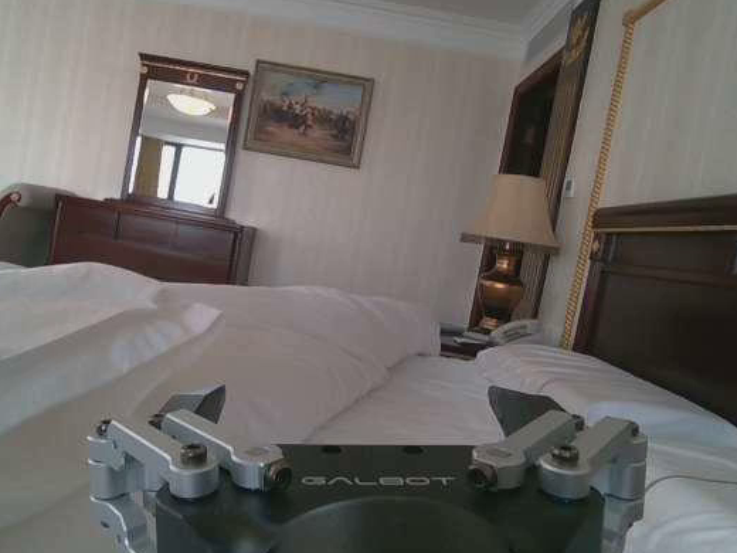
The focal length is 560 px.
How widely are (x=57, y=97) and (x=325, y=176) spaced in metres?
1.877

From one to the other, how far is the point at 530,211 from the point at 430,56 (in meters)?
1.757

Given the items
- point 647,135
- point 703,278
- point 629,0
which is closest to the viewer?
point 703,278

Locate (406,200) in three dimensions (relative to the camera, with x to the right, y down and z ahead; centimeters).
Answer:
(24.6, -50.6, 372.3)

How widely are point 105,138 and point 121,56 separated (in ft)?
1.822

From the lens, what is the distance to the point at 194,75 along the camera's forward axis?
3.539m

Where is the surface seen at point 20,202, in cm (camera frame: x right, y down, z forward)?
(-191.8, -41.0, 292.1)

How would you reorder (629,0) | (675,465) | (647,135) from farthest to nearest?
(629,0)
(647,135)
(675,465)

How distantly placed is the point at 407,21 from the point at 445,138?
80.1cm

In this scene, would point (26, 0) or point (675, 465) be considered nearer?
point (675, 465)

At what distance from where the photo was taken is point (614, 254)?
6.315 feet

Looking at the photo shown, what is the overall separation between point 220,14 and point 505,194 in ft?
7.801

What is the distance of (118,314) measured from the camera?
476mm

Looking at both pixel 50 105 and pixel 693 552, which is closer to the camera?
pixel 693 552

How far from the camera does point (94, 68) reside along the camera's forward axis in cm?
355.5

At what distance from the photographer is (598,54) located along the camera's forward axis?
2463 millimetres

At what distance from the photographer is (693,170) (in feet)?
5.363

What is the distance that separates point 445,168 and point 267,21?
152.4 cm

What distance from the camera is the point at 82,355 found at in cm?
43.2

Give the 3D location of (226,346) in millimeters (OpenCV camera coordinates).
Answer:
(-189, 93, 728)

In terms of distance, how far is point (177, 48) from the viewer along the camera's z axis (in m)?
3.577

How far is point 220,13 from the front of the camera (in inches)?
140.68

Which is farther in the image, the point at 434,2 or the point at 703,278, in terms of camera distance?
the point at 434,2
